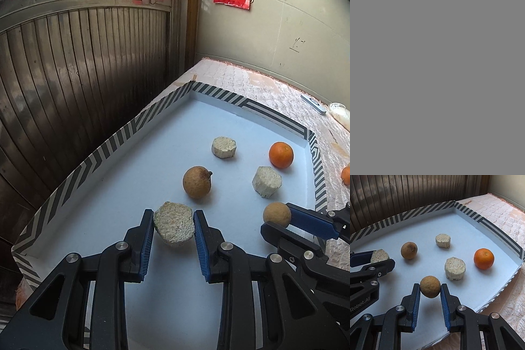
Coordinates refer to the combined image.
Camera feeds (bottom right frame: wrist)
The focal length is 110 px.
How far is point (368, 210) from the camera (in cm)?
27.8
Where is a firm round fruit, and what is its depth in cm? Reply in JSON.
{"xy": [430, 286], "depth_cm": 11.0}
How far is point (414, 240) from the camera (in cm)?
21.0
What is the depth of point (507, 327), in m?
0.05
